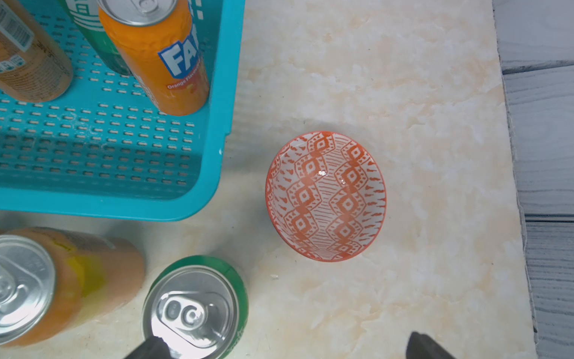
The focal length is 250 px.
[request] the depth at pixel (403, 122)? Answer in centimetres.
[reply] About 32.7 cm.
[request] the depth at pixel (128, 281)? Answer in centimetres.
[reply] About 21.0 cm.
[request] the depth at pixel (445, 48)? Answer in centimetres.
[reply] About 36.5 cm.
[request] the depth at pixel (295, 358)? Answer in centimetres.
[reply] About 24.4 cm.
[request] the depth at pixel (494, 335)? Answer in centimetres.
[reply] About 27.7 cm.
[request] the depth at pixel (517, 271)? Answer in centimetres.
[reply] About 30.1 cm.
[request] Could you estimate how far pixel (296, 156) is from the camera? Answer in centimetres.
[reply] About 25.6 cm.
